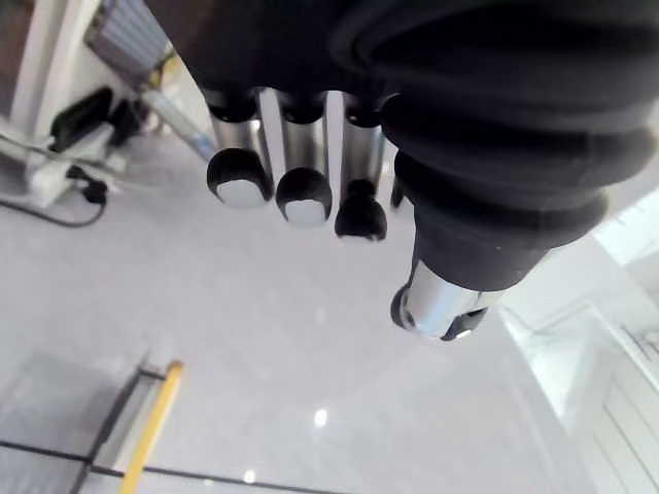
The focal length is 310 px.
How far is the spot at pixel [12, 394] away from the spot at pixel [70, 92] (centimeters)? Leave out the unit.
Answer:
42.0
How far is the spot at pixel [57, 464] away from the spot at pixel [460, 78] (centimeters)? Leave out the unit.
Answer:
54.2
How far is the spot at pixel [494, 237] away from the spot at pixel [593, 174] (centimeters)? Leave out the unit.
Answer:
2.1
What's the depth of the spot at pixel [12, 394] in this frame (centimeters)? Leave out the unit.
Answer:
37.6
Tell me how far into the scene the spot at pixel [277, 398] sits, measured from the camera. Report lengths in centimeters. Leave out the unit.
Answer:
60.4
What distance is the spot at pixel [460, 78] from the camera at (centimeters)? Leave out the unit.
Answer:
4.8
Give the range difference of the spot at pixel [70, 92] relative to the spot at pixel [494, 237]. Report lengths in centimeters. Leave out the unit.
Answer:
39.1
If I'm looking through this camera, how far away is the spot at pixel [593, 174] (centimeters)? Leave out the unit.
Answer:
5.0
